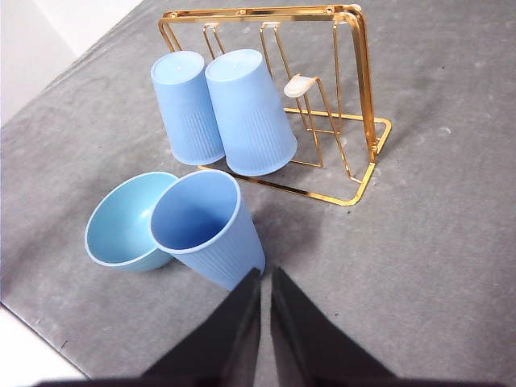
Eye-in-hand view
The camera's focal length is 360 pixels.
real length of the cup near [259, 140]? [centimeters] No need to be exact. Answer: close to 13 cm
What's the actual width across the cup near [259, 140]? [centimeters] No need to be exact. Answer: I'd put it at 7 cm.
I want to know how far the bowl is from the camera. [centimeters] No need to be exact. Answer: The depth is 42 cm.
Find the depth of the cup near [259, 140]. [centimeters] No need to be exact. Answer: Looks like 36 cm.
